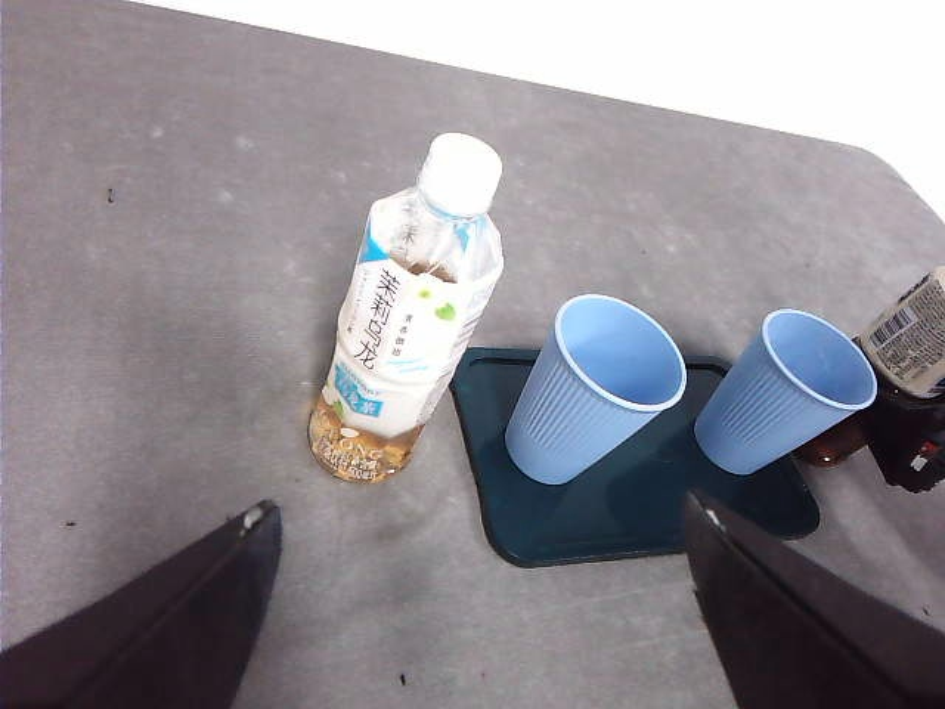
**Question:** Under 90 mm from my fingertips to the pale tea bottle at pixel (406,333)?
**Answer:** no

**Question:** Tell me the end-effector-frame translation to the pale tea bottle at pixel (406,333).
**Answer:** left by 35 mm, then down by 23 mm, then forward by 174 mm

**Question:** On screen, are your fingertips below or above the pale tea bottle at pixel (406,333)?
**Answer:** below

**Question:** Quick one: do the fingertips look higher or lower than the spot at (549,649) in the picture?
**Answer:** higher

